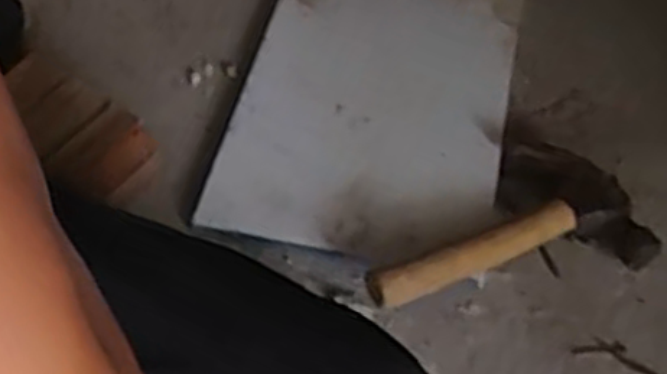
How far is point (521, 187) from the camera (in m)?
0.652
